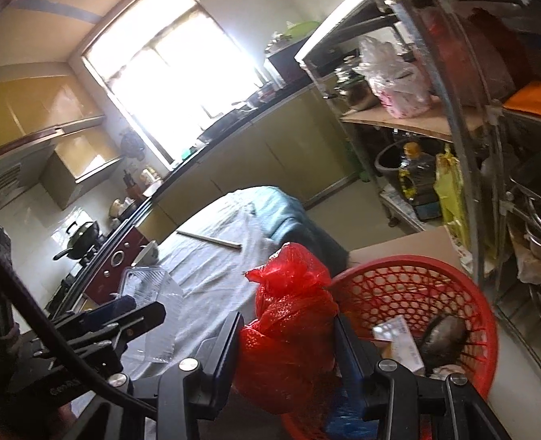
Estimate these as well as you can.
Locate the red basket with one point.
(x=478, y=311)
Is the separation between the red plastic bag and the camera under 20 cm?
yep
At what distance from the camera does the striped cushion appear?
striped cushion not found
Please tell me the depth of the point at (x=220, y=353) as seen from the camera.
8.2 cm
